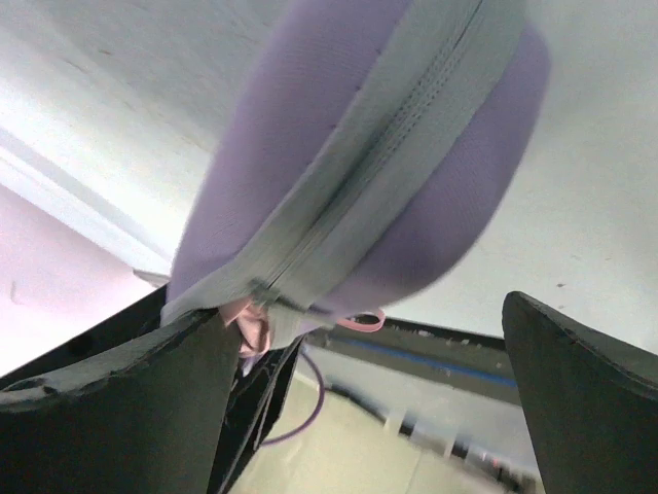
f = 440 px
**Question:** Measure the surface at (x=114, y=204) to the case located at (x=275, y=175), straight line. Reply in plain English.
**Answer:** distance from the surface at (x=114, y=204) to the case located at (x=275, y=175) is roughly 37.2 centimeters

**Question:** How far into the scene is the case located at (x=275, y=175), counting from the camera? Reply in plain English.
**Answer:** Relative to the camera, the case located at (x=275, y=175) sits at a depth of 10.8 centimeters.

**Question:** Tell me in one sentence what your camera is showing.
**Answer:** A soft purple pouch with a grey zipper is close to the camera between dark gripper fingers, with a pale surface behind it and some cables and a light floor below.

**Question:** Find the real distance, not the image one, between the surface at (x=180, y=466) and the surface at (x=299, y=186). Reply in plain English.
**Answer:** In the real scene, the surface at (x=180, y=466) and the surface at (x=299, y=186) are separated by 6.9 centimeters, point to point.

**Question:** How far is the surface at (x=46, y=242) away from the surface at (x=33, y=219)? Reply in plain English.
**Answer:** Taking depth into account, the surface at (x=46, y=242) and the surface at (x=33, y=219) are 3.8 centimeters apart.

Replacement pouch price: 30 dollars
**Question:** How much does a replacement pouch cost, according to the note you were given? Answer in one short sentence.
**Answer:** A replacement pouch costs 30 dollars.

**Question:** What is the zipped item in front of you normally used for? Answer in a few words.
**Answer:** Holding small items

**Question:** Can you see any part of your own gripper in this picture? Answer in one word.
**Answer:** Yes

